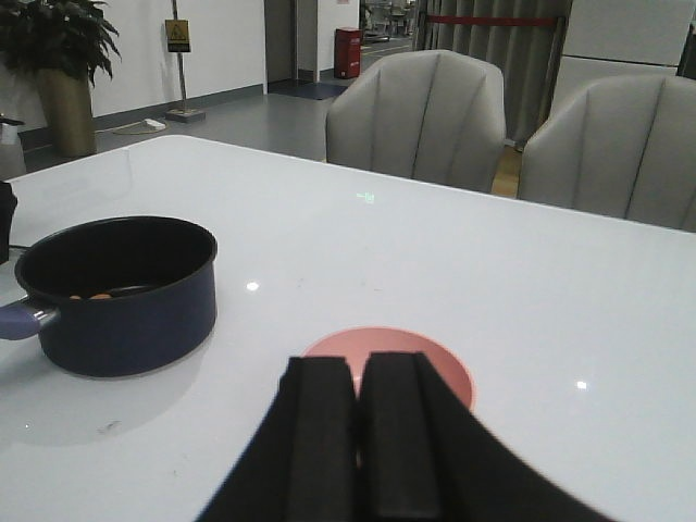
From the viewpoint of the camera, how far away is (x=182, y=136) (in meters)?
1.192

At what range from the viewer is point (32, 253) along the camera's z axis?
1.605 ft

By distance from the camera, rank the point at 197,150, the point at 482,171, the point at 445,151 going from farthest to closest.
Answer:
the point at 445,151
the point at 482,171
the point at 197,150

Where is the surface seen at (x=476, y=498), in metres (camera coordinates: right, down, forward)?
(0.017, 0.032, 0.069)

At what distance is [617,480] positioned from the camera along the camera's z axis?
397mm

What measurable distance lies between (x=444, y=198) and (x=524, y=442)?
54.1cm

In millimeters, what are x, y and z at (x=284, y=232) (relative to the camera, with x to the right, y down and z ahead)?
(-87, -23, 767)

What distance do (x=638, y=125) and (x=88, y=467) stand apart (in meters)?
1.238

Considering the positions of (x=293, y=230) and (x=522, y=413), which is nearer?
(x=522, y=413)

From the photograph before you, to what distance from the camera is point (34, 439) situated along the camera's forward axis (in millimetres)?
410

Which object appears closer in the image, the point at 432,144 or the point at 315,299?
the point at 315,299

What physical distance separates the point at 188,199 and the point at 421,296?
44.0 cm

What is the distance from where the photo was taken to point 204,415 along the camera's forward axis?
1.437 ft

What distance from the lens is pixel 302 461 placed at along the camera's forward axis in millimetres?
80

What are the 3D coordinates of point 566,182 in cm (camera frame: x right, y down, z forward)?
(50.5, -15.2, 123.2)

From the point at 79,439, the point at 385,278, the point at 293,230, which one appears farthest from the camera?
the point at 293,230

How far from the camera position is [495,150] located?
1261 mm

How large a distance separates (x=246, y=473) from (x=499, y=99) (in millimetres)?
1347

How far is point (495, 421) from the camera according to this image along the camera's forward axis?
1.462 feet

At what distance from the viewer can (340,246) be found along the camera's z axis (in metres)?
0.730

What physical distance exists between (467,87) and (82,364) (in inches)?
45.50

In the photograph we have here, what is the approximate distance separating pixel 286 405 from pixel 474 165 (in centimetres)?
127.8

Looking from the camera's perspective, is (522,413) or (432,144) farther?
(432,144)
